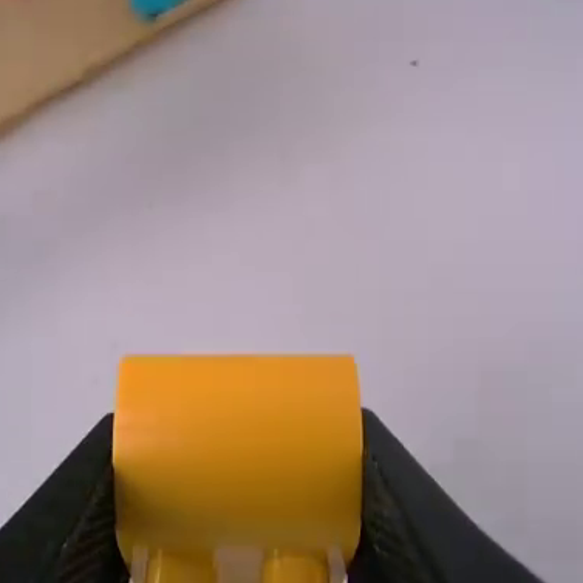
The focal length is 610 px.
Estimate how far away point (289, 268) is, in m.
0.295
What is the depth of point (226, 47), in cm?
37.3
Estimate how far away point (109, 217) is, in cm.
34.4
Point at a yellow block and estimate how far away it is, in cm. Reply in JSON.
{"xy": [238, 447], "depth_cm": 7.8}
